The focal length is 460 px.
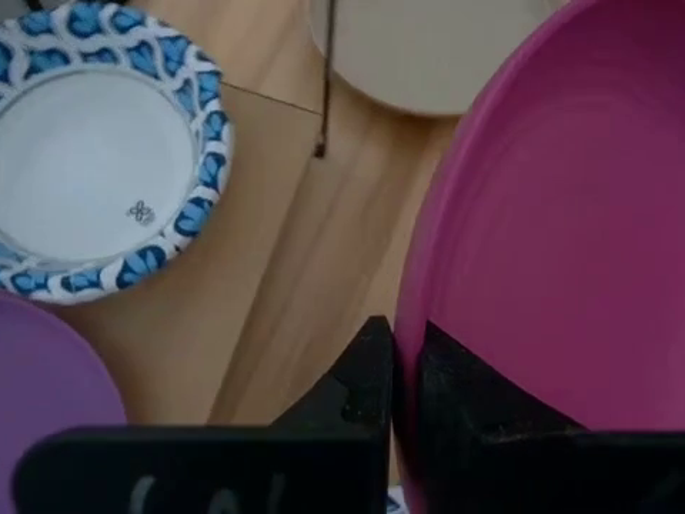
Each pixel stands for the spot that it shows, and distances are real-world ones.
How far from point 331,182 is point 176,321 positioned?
0.507 ft

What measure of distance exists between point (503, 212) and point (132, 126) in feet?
0.88

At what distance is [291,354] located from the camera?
12.61 inches

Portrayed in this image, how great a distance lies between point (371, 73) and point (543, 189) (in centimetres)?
28.3

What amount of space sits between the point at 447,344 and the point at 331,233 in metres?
0.26

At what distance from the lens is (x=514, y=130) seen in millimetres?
125

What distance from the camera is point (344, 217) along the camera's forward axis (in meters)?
0.35

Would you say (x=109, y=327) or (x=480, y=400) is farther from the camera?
(x=109, y=327)

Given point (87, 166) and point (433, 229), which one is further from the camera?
point (87, 166)

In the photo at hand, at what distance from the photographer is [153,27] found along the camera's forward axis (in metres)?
0.28

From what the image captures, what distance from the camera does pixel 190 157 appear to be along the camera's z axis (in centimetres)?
29.9

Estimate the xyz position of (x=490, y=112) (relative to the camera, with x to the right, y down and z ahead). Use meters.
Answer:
(0.032, -0.032, 0.100)

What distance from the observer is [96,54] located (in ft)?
0.98

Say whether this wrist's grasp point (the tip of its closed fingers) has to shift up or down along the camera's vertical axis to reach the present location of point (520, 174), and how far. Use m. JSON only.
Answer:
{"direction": "up", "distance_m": 0.044}

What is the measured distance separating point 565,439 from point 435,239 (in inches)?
2.28

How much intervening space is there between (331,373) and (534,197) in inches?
3.53

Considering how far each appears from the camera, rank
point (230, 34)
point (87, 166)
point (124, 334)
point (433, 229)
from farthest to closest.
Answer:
point (230, 34) → point (87, 166) → point (124, 334) → point (433, 229)

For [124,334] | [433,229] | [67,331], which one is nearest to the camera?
[433,229]

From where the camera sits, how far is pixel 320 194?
0.35 meters

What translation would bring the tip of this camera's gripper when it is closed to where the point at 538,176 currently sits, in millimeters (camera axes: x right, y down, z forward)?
(43, -44, 25)

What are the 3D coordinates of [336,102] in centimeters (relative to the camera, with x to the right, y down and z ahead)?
(-0.5, -12.6, 37.6)

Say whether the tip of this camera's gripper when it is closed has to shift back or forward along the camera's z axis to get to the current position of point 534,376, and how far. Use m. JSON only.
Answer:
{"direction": "forward", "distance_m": 0.030}

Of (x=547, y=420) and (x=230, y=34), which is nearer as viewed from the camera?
(x=547, y=420)

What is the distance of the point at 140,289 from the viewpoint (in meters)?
0.28

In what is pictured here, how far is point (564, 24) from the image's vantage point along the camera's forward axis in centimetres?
11.4

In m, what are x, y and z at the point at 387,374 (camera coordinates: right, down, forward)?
(0.007, 0.019, 0.076)

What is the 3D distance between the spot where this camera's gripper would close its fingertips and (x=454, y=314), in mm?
19
